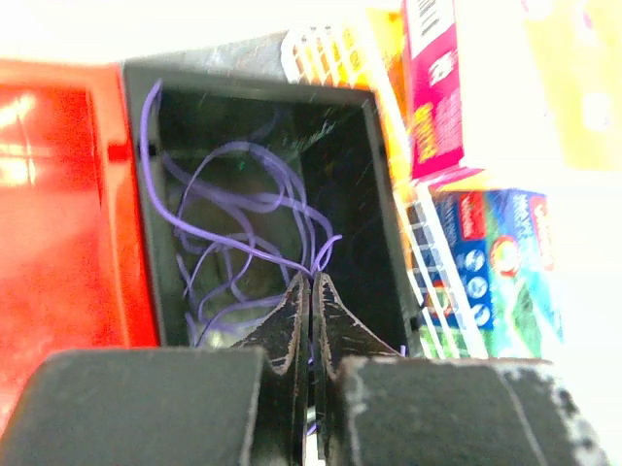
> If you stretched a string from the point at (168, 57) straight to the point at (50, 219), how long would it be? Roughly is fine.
The point at (168, 57) and the point at (50, 219) are 0.12 meters apart.
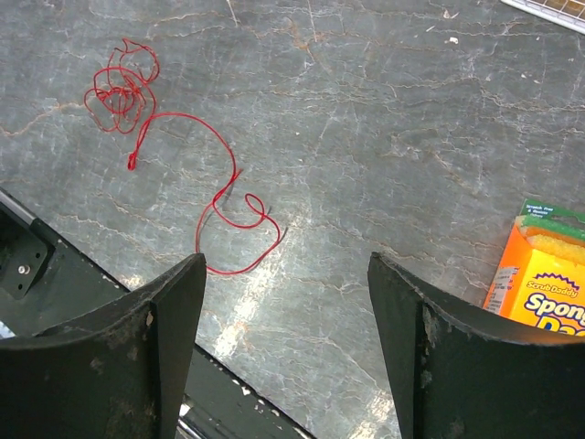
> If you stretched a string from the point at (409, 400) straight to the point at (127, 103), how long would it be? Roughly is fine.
The point at (409, 400) and the point at (127, 103) are 0.40 meters apart.
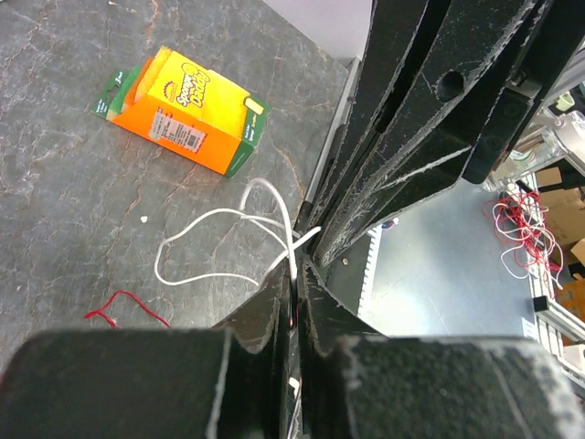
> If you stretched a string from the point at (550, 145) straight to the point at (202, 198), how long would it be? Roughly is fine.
The point at (550, 145) and the point at (202, 198) are 0.63 meters apart.
